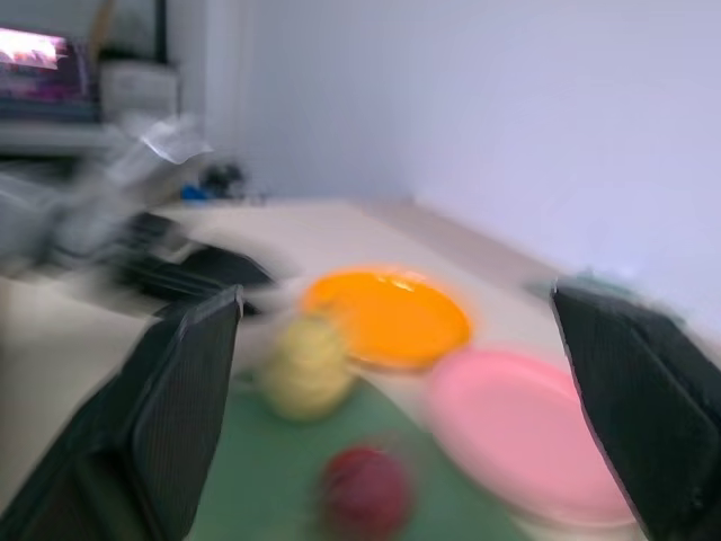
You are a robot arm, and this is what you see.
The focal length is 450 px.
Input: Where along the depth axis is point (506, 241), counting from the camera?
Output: 84.3cm.
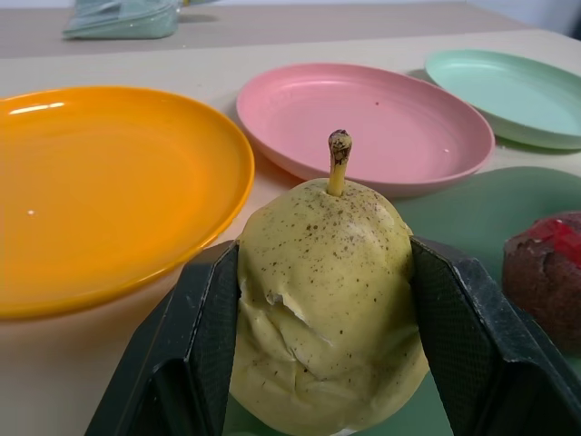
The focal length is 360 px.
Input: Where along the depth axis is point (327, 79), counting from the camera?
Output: 33.1cm.
